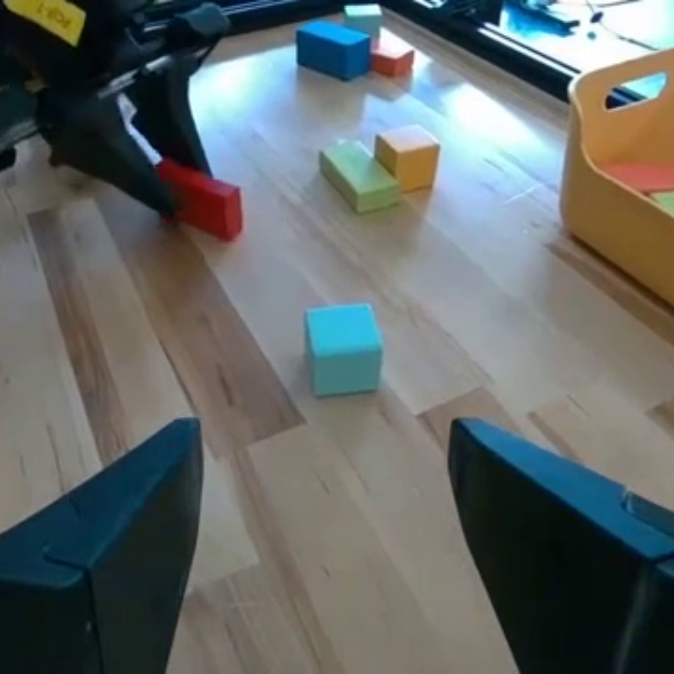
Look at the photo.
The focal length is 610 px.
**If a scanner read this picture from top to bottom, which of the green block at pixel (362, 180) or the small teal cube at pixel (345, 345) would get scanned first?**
The green block

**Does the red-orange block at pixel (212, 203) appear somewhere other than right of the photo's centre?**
Yes

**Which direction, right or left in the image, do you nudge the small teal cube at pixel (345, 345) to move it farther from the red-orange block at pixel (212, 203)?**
Right

